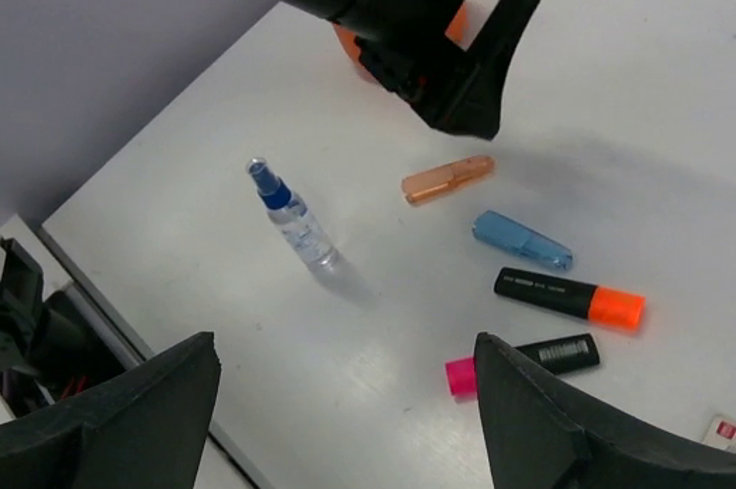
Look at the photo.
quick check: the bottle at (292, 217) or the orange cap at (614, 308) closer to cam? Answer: The orange cap
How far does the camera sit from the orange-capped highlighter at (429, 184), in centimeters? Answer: 50.2 cm
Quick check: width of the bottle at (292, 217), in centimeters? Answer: 3.1 cm
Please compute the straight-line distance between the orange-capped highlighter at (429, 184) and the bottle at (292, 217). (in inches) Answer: 5.3 in
